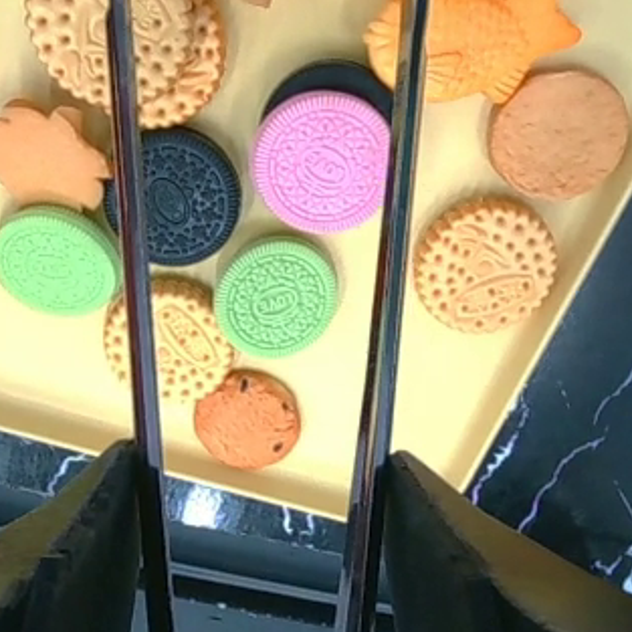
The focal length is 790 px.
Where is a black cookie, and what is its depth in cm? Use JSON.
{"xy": [190, 178], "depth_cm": 25.4}
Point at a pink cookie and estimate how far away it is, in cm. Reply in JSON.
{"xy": [320, 158], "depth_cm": 24.4}
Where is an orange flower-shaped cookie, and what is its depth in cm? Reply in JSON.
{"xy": [37, 154], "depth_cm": 24.6}
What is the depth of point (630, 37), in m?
0.241
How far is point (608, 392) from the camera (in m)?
0.309
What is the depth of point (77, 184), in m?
0.252
